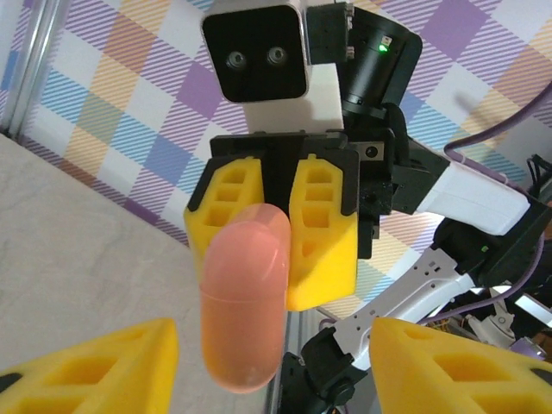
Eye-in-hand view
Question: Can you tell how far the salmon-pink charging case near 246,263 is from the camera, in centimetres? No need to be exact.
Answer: 8 centimetres.

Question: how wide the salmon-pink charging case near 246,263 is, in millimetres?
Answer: Close to 20 millimetres.

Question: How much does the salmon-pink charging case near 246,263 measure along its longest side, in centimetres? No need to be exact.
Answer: Looks like 5 centimetres.

